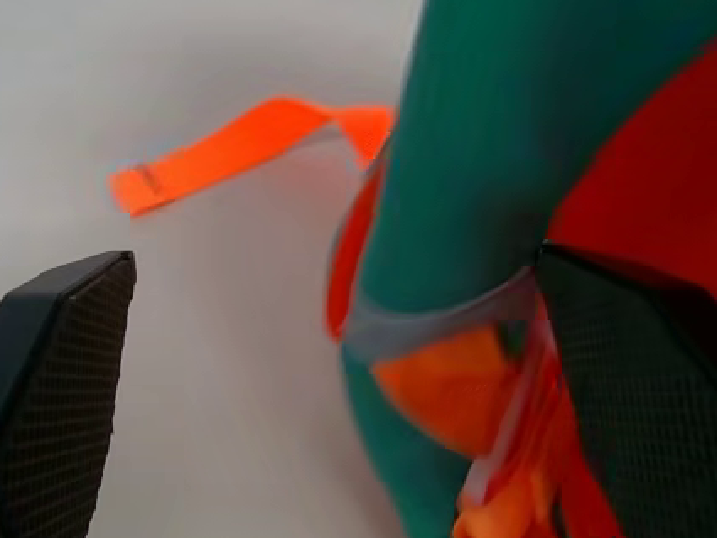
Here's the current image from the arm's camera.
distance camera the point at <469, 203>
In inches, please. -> approximately 4 in
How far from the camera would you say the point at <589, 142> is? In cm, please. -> approximately 9 cm
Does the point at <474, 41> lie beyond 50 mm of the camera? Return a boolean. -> true
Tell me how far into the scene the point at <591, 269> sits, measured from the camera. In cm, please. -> approximately 9 cm
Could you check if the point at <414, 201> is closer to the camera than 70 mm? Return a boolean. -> false
